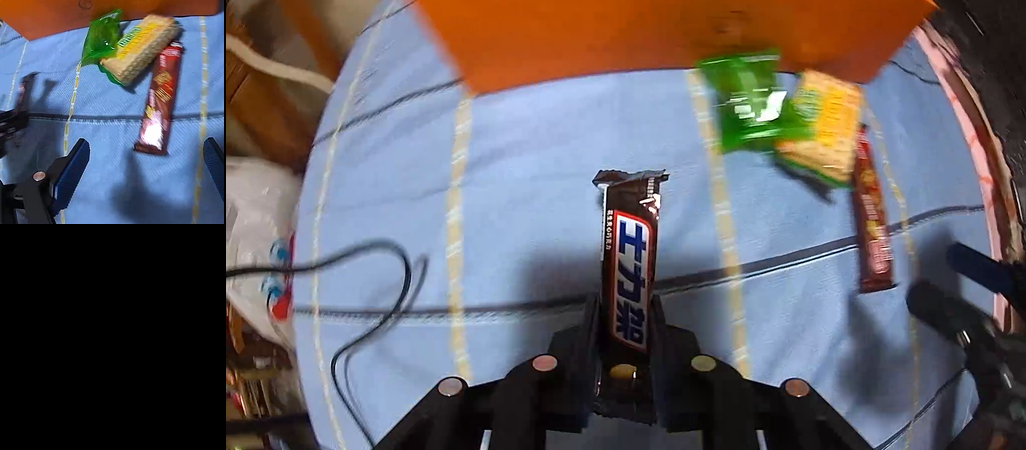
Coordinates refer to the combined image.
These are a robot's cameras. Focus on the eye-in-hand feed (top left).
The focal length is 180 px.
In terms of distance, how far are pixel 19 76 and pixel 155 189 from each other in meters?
0.28

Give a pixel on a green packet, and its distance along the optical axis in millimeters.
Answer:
[102, 37], 193 millimeters

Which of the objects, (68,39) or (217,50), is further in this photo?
(68,39)

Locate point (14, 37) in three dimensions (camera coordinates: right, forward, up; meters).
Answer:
(-0.237, 0.336, 0.161)

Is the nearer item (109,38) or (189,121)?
(189,121)

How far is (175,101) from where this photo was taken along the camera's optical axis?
16.5 cm

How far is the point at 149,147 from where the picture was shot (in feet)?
0.52

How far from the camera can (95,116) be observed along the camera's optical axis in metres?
0.20

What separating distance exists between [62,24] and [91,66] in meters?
0.09

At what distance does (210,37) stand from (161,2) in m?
0.07

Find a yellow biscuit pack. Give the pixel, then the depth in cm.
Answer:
(143,47), 16.9 cm

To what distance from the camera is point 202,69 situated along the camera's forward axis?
6.33 inches

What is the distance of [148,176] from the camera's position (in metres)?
0.16

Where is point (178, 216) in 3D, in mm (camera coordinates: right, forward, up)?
(59, 141, -105)

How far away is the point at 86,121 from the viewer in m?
0.20

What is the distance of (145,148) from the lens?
16.1cm

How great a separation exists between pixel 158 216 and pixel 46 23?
0.963 ft

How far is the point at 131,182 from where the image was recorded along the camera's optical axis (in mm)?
168

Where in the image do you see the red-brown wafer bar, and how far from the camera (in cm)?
(162, 98), 16.2 cm

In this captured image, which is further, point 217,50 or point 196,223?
point 217,50
